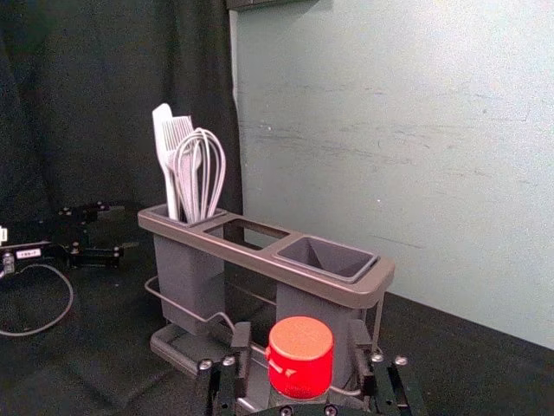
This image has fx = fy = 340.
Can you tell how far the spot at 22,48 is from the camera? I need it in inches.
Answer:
approx. 26.7 inches
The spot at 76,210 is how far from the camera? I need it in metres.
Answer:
approx. 0.429 metres
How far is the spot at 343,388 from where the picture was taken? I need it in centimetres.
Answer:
approx. 24.7 centimetres
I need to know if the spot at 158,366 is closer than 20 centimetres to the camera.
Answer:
no
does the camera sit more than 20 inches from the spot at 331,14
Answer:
yes
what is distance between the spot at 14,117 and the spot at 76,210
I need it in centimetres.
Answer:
approx. 41.5 centimetres
